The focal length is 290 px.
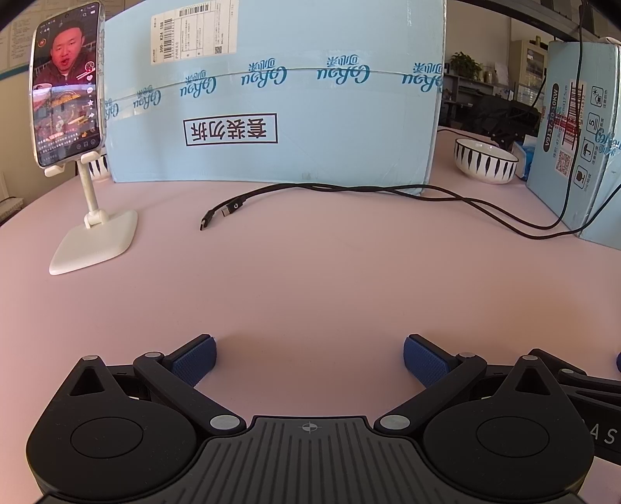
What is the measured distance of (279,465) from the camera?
0.047 metres

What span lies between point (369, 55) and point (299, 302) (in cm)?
24.4

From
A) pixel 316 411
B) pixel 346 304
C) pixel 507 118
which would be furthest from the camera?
pixel 507 118

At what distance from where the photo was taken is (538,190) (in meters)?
0.350

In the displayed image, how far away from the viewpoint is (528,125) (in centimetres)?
50.6

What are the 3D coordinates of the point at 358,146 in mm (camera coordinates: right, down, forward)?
(50, -129, 289)

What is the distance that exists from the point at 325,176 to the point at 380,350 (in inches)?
8.87

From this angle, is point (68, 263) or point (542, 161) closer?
point (68, 263)

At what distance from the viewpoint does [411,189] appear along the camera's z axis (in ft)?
0.997

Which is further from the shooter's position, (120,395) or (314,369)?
(314,369)

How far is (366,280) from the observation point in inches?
7.72

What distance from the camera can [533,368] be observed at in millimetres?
71

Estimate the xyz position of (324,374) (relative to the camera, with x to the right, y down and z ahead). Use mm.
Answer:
(7, 54, 139)

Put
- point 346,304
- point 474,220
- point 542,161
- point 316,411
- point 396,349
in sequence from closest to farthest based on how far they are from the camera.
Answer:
point 316,411 < point 396,349 < point 346,304 < point 474,220 < point 542,161

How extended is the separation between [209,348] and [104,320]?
97 millimetres

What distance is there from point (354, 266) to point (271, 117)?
19.9 centimetres

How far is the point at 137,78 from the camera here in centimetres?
27.3

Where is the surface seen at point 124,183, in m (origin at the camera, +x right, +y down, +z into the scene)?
(-0.298, -0.134, 0.378)

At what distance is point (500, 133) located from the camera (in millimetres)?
559

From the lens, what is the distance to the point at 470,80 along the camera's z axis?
2.659 meters

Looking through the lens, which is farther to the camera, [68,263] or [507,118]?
[507,118]

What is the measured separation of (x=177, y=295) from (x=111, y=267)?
87 millimetres

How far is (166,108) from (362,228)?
0.292 meters
